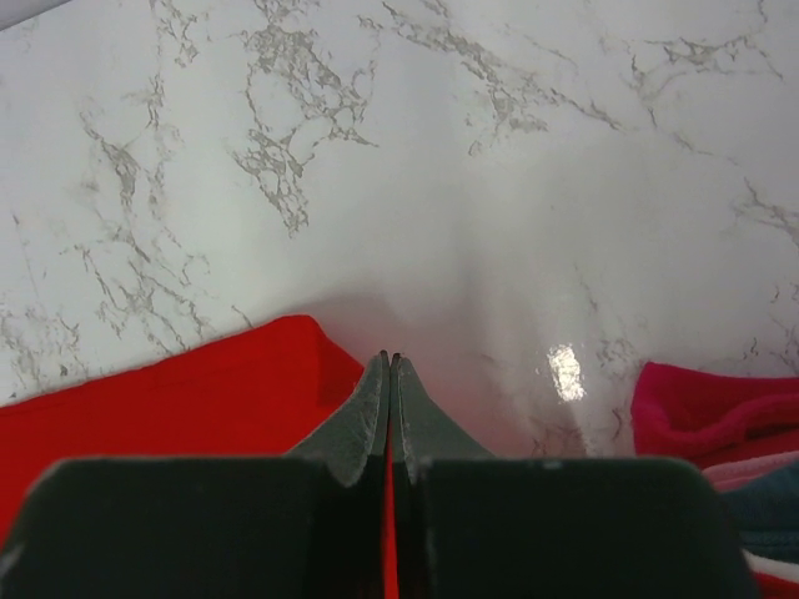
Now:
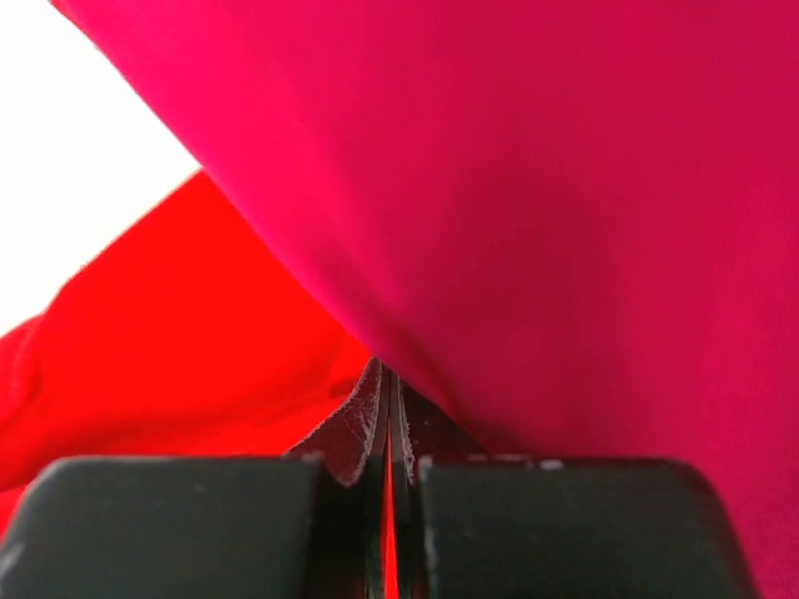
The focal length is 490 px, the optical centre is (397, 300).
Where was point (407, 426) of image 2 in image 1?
on the gripper
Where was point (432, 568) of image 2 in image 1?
on the gripper
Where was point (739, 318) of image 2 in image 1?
out of view
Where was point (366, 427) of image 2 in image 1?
on the gripper
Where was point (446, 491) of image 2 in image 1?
on the gripper
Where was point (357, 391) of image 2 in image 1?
on the gripper
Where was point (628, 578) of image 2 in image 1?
on the gripper
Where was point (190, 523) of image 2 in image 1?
on the gripper
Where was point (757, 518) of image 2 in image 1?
out of view
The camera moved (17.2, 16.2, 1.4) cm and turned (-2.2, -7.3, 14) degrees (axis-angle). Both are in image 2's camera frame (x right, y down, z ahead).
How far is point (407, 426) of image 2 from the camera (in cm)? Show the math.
In image 1: it moves with the camera, so can't triangulate
Estimated depth ≈ 9.1 cm
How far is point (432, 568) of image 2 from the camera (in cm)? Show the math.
In image 1: it moves with the camera, so can't triangulate
Estimated depth ≈ 3.1 cm
